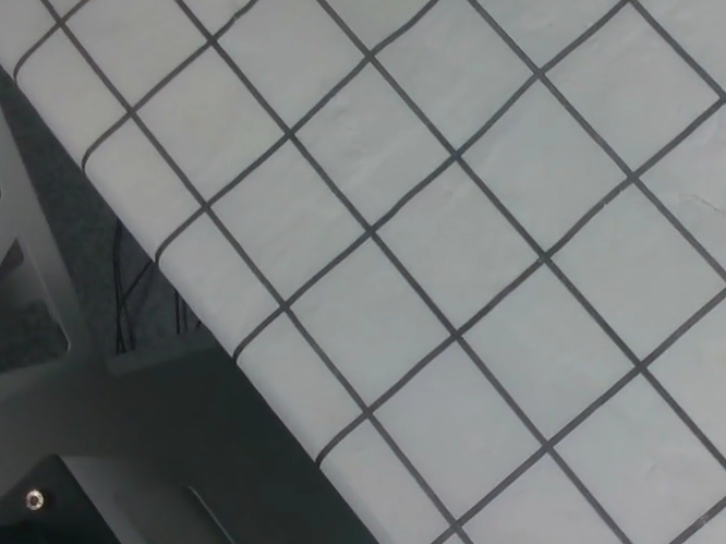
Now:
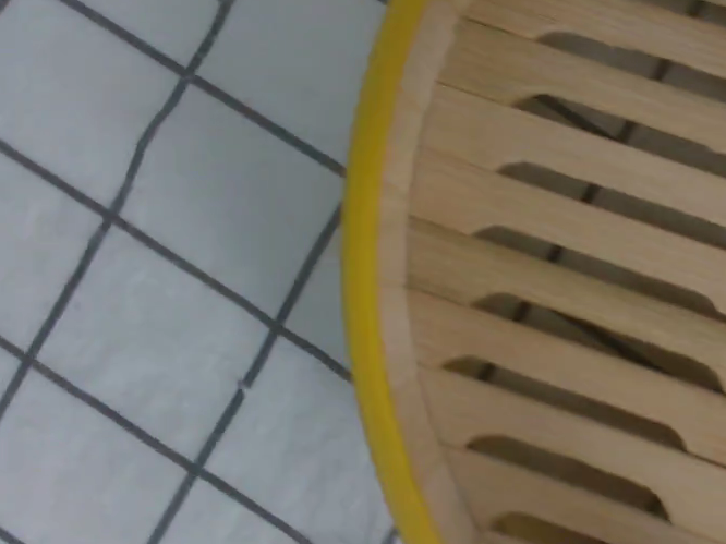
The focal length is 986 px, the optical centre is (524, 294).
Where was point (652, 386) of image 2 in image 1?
out of view
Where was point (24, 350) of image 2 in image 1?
out of view
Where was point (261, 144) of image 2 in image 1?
out of view
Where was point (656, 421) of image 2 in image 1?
out of view
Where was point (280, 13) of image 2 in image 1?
out of view
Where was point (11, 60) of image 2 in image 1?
out of view
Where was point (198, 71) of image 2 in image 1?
out of view
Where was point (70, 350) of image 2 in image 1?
out of view
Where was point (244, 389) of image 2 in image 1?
out of view
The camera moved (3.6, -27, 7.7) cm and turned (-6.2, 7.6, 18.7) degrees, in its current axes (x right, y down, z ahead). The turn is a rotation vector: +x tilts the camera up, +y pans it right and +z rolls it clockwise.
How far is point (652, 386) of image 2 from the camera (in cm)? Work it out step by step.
In image 1: out of view, so can't triangulate
Depth by eye ≈ 20.2 cm
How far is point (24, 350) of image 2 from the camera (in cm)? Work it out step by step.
In image 1: out of view, so can't triangulate
Depth by eye ≈ 24.2 cm
